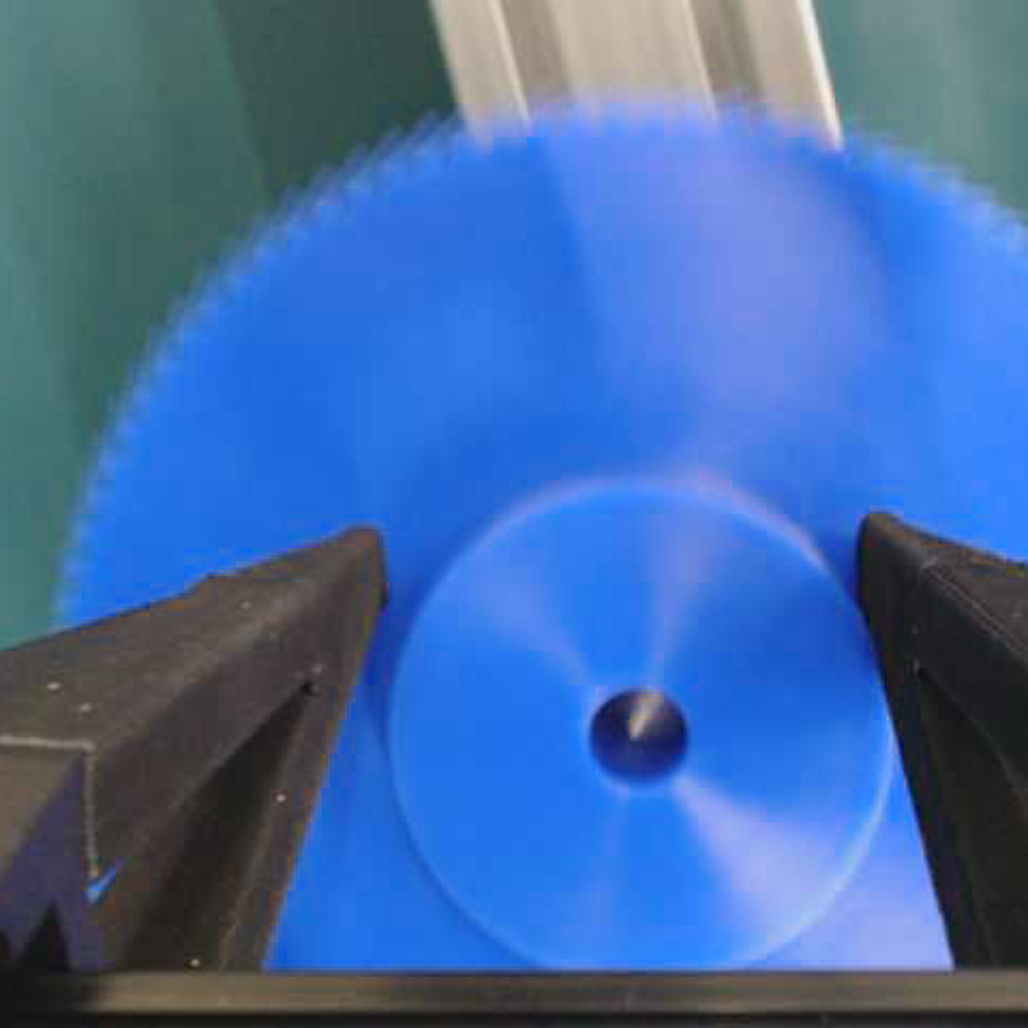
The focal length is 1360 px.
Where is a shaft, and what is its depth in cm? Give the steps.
Location: (641, 731)
Edge pixels: (595, 757), (682, 714)
Size in pixels = √((682 - 595)² + (757 - 714)²) = 97 px
Actual size ≈ 1.2 cm
Depth = focal length × actual size / size in pixels = 1360 × 1.2 / 97 = 16.8 cm
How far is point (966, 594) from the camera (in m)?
0.129
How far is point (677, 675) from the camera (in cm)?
16.3
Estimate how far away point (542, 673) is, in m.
0.163
